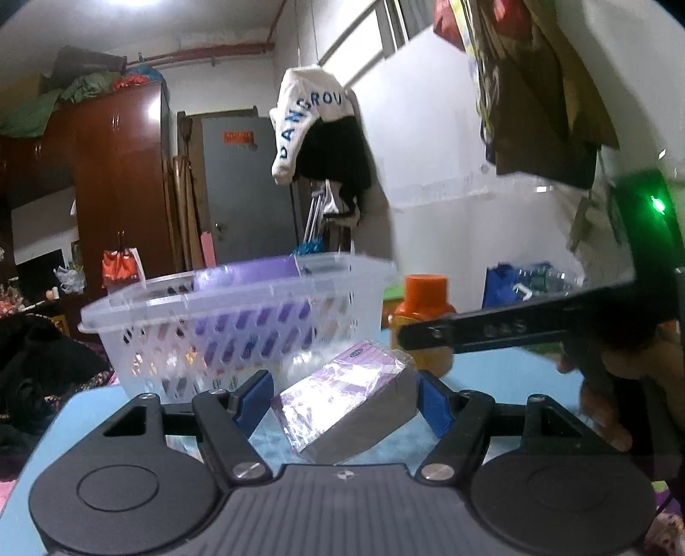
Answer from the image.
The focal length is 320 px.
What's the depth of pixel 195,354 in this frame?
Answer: Somewhere near 231 millimetres.
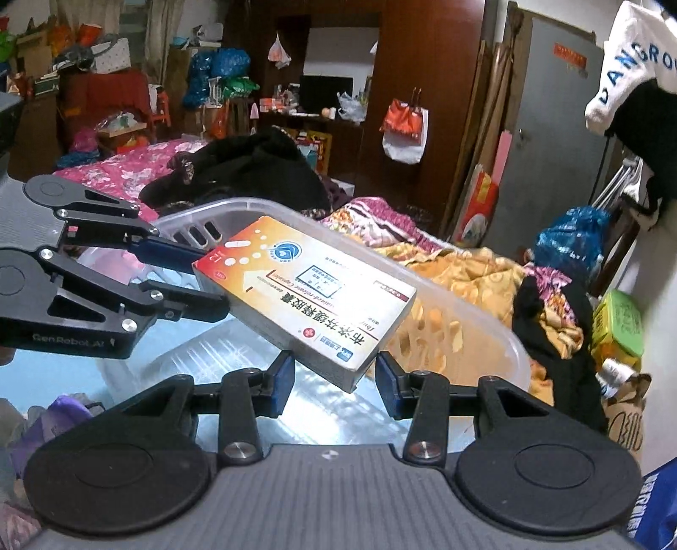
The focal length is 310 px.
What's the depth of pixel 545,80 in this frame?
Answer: Somewhere near 1545 millimetres.
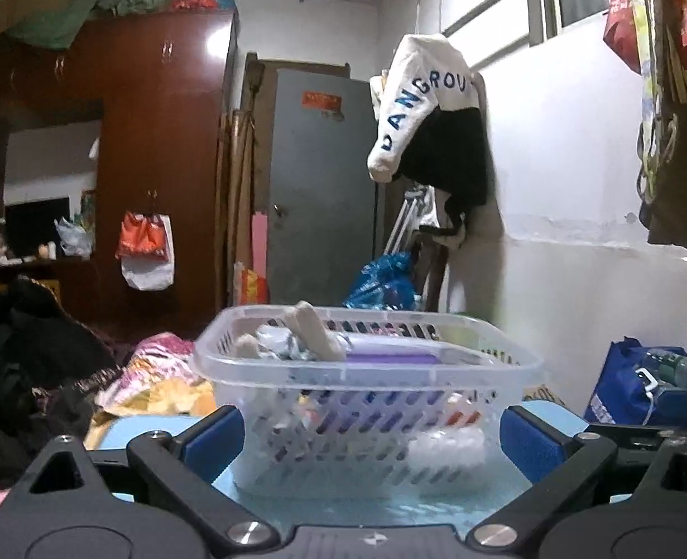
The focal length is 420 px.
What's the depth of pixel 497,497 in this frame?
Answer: Somewhere near 315 millimetres.
